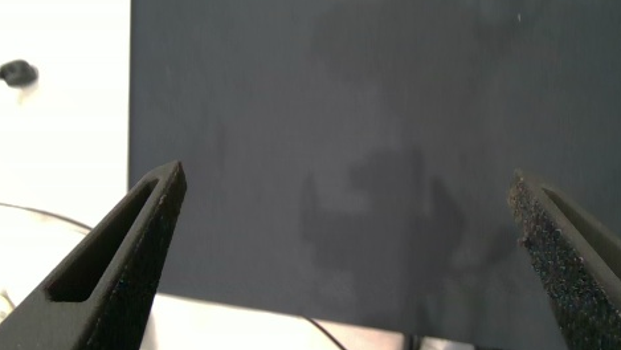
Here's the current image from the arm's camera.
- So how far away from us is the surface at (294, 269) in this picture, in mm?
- around 369 millimetres
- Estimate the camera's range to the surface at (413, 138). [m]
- around 0.342 metres
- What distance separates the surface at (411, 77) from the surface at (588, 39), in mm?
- around 128 millimetres
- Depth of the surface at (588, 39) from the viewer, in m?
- around 0.312 metres
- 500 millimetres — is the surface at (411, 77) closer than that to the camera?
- yep
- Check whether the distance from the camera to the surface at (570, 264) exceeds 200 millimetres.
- nope
